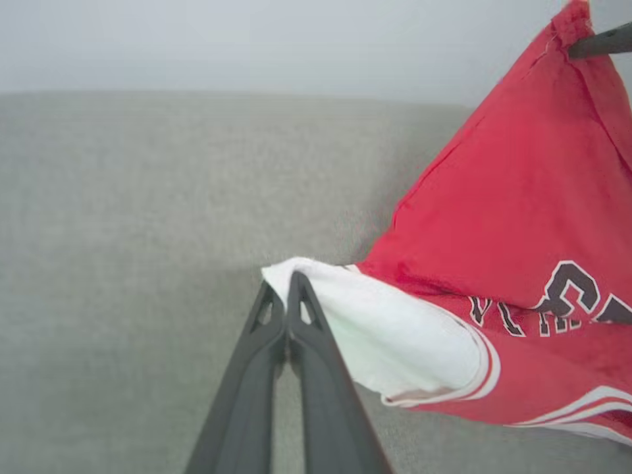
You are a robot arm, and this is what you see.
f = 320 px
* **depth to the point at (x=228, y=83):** 51.4 cm
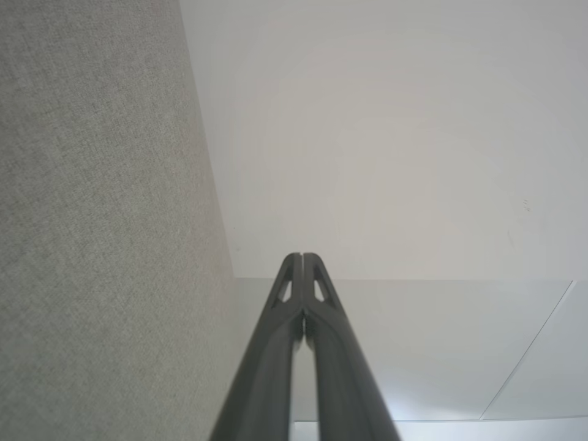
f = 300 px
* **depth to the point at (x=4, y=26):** 12.5 cm
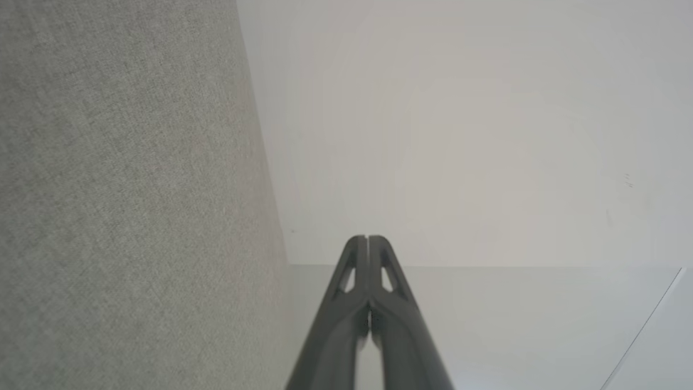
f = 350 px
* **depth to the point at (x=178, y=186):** 22.8 cm
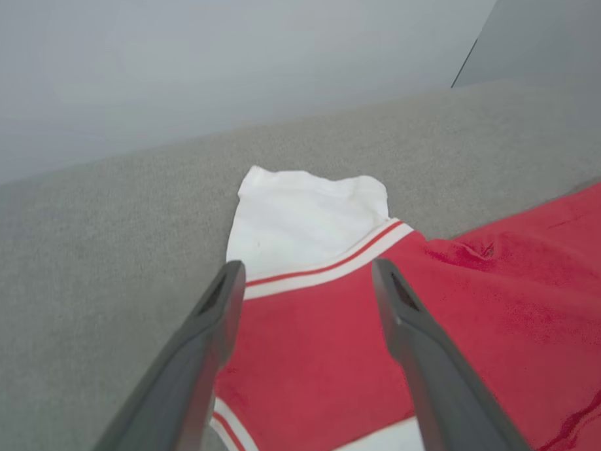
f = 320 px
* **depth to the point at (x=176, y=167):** 31.0 cm
